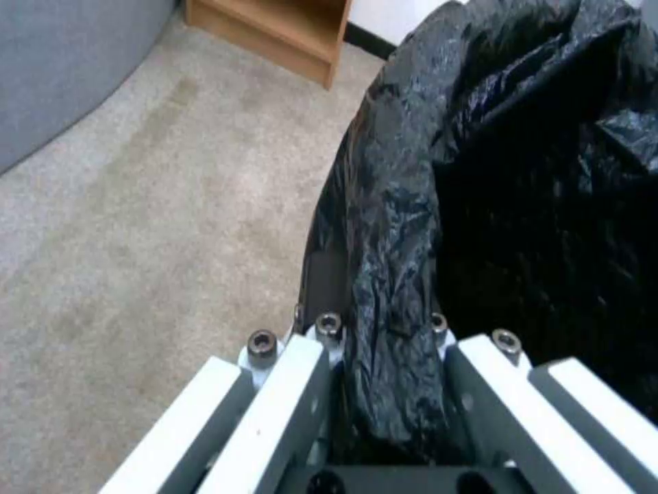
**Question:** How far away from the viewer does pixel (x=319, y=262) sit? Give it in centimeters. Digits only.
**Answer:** 12.6

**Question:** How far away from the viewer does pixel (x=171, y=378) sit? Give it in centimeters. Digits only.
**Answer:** 39.4

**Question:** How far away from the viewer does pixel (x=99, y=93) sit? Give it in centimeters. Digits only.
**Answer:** 58.6

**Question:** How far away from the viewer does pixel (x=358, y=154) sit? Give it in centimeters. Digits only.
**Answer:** 12.3

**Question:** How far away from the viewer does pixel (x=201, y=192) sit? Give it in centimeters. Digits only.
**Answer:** 56.6

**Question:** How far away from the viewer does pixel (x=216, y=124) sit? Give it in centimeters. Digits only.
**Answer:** 67.7

